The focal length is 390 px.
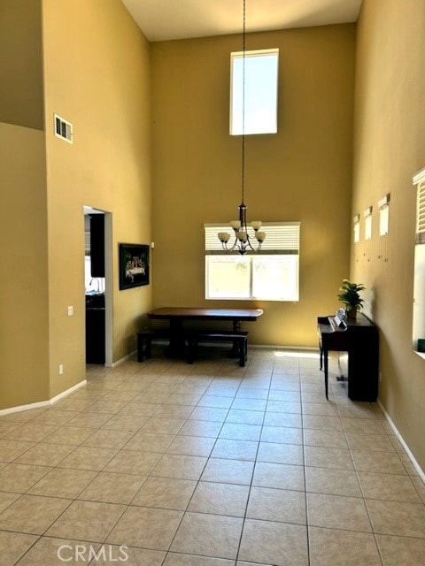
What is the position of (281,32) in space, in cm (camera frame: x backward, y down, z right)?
(-701, -451, 123)

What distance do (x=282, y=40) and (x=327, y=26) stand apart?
2.62 feet

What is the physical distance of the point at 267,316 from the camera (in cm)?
730

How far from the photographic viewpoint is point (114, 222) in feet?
19.8

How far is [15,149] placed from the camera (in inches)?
165

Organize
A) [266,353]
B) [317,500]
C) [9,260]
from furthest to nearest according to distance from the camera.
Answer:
[266,353], [9,260], [317,500]

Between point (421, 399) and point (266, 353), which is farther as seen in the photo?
point (266, 353)

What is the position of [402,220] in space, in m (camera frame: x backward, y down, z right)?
(-3.59, -0.57, 1.75)

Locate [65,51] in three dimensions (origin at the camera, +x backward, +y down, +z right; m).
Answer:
(-4.72, -2.80, -1.79)

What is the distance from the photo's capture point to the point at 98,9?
554 centimetres

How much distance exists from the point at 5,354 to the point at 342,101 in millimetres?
6596

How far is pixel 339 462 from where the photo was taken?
321 centimetres

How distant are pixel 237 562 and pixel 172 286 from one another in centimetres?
579

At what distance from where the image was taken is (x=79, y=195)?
5090mm

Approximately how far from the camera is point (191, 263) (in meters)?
7.57

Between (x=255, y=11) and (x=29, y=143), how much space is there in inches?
182

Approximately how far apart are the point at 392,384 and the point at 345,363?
1.09 m

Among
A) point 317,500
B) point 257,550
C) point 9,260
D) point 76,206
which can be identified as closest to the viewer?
point 257,550

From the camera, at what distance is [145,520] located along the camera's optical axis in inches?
97.6

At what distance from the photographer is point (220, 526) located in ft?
7.95

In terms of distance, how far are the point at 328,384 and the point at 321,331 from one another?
71 cm

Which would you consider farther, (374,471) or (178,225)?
(178,225)

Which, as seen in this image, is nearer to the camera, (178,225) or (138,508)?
(138,508)
